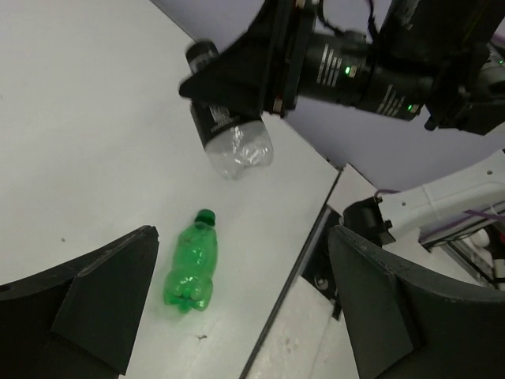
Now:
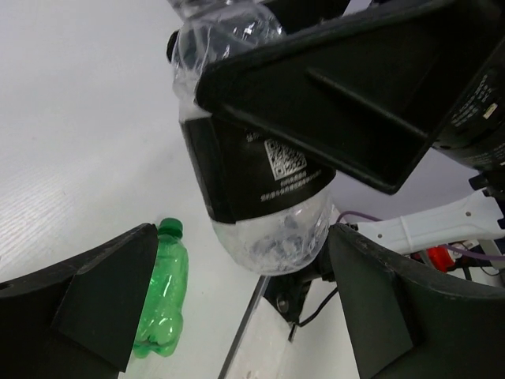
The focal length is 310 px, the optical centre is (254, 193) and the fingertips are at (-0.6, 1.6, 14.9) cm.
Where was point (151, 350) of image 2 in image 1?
[189, 305]
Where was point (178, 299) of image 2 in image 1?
[210, 267]
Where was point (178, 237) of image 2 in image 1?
[211, 225]
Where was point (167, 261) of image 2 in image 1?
[200, 240]
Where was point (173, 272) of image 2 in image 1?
[204, 247]
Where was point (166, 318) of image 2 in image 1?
[197, 279]
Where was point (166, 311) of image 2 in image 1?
[198, 274]
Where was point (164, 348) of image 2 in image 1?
[198, 303]
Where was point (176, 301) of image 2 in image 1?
[208, 268]
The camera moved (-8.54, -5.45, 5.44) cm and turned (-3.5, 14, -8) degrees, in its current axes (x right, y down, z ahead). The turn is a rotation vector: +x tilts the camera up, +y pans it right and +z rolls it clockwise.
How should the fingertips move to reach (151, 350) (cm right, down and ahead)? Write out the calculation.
In image 1: (189, 305)
Lens distortion: small
Corrected for the turn = (189, 305) rotated by (3.5, -14, 8) degrees = (91, 277)
Parallax in y = 277 - 350 = -73 px
Pixels from centre = 277 - 193 = 84 px
Depth = (focal length · move down - pixels from centre · move ahead) / parallax = (310 · (-5.45) - 84 · 5.44) / (-73) = (-1689.5 - 456.96) / (-73) = -2146.46 / (-73) = 29.4 cm
Right of the camera = (x - centre x) · depth / focal length = (151 - 254) · 29.4 / 310 = -9.8 cm
Down from the camera = (y - centre y) · depth / focal length = (350 - 193) · 29.4 / 310 = 14.9 cm
Offset = (right, down, depth) - fingertips = (-9.8, 14.9, 29.4) - (-0.6, 1.6, 14.9) = (-9.2, 13.3, 14.5) cm
Would the fingertips close on that exact spot? no
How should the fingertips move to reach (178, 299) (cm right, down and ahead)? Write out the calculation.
In image 1: (210, 267)
Lens distortion: small
Corrected for the turn = (210, 267) rotated by (3.5, -14, 8) degrees = (120, 239)
Parallax in y = 239 - 299 = -60 px
Pixels from centre = 239 - 193 = 46 px
Depth = (focal length · move down - pixels from centre · move ahead) / parallax = (310 · (-5.45) - 46 · 5.44) / (-60) = (-1689.5 - 250.24) / (-60) = -1939.74 / (-60) = 32.3 cm
Right of the camera = (x - centre x) · depth / focal length = (178 - 254) · 32.3 / 310 = -7.9 cm
Down from the camera = (y - centre y) · depth / focal length = (299 - 193) · 32.3 / 310 = 11.0 cm
Offset = (right, down, depth) - fingertips = (-7.9, 11.0, 32.3) - (-0.6, 1.6, 14.9) = (-7.3, 9.4, 17.4) cm
Would the fingertips close on that exact spot? no
